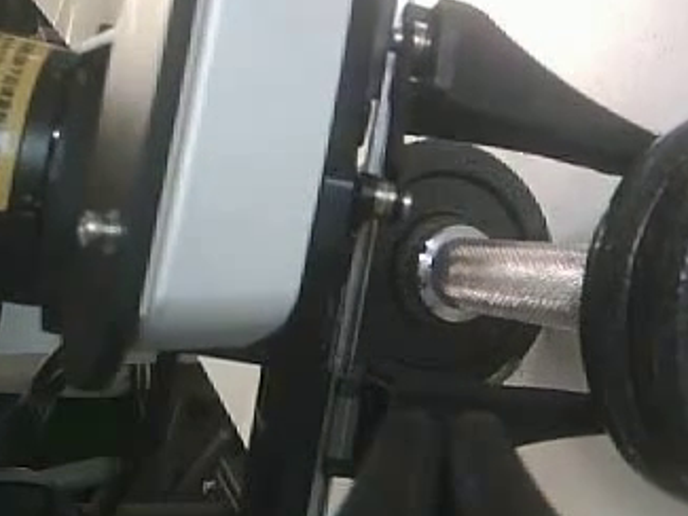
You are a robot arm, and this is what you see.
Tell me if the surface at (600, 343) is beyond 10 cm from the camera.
yes
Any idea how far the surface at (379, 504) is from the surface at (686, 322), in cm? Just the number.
9.1
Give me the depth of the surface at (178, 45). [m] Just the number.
0.179
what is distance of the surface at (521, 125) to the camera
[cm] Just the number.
23.3
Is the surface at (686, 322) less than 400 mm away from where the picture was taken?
yes
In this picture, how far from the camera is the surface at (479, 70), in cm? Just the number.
22.5
